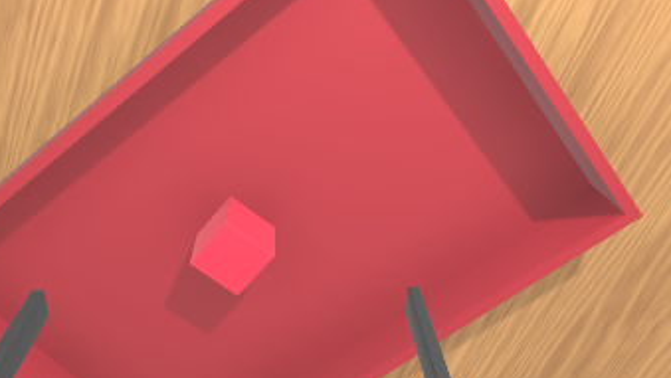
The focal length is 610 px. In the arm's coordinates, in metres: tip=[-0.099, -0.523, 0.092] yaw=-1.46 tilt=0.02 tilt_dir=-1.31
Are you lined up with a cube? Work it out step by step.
Cube: at (234, 246)
Where the gripper would land: (246, 136)
Gap right in the picture ~ -0.006 m
Gap up in the picture ~ -0.045 m
Picture right, in the arm's axes = (cos(yaw), sin(yaw)) = (cos(-1.46), sin(-1.46)) = (0.111, -0.994)
Picture up, in the arm's axes = (-sin(yaw), cos(yaw)) = (0.994, 0.111)
Move = gap right * picture right + gap up * picture up = -0.006 * (0.111, -0.994) + (-0.045) * (0.994, 0.111) = (-0.045, 0.001) m
Goal = tip + move = (-0.099, -0.523) + (-0.045, 0.001) = (-0.144, -0.522) m
Length of the move = sqrt((-0.045)**2 + 0.001**2) = 0.045 m
Lined up (within 0.02 m)? 0.045 >= 0.02, so no
